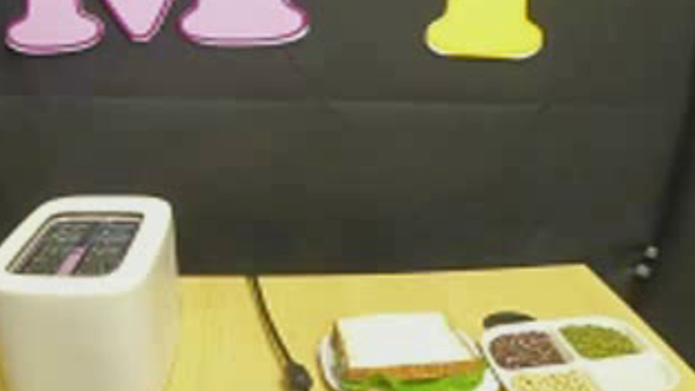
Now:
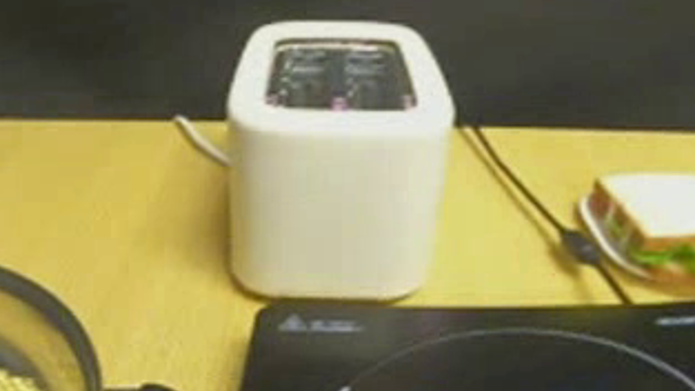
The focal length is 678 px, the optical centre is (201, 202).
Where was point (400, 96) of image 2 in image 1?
[117, 263]
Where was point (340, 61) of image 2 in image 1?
[97, 231]
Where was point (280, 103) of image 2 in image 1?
[23, 269]
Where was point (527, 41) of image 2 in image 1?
[318, 196]
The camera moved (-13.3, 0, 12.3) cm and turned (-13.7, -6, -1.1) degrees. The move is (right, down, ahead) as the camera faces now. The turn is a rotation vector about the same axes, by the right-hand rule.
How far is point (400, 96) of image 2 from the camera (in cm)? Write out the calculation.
Same point in image 1: (117, 263)
Lens distortion: too large to triangulate
Depth by eye ≈ 37.2 cm
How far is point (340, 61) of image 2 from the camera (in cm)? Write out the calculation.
Same point in image 1: (97, 231)
Lens distortion: too large to triangulate
Depth by eye ≈ 43.7 cm
